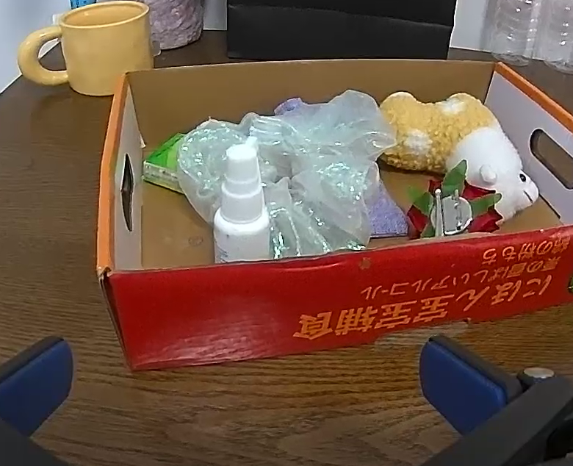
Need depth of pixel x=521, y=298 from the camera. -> Approximately 30.3 centimetres.
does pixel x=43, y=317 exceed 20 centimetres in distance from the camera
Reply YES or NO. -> YES.
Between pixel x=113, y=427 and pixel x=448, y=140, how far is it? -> Approximately 30.2 centimetres.
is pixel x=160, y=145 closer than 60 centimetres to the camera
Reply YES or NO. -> YES.
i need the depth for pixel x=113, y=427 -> Approximately 24.6 centimetres.
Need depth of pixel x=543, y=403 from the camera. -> Approximately 8.5 centimetres.
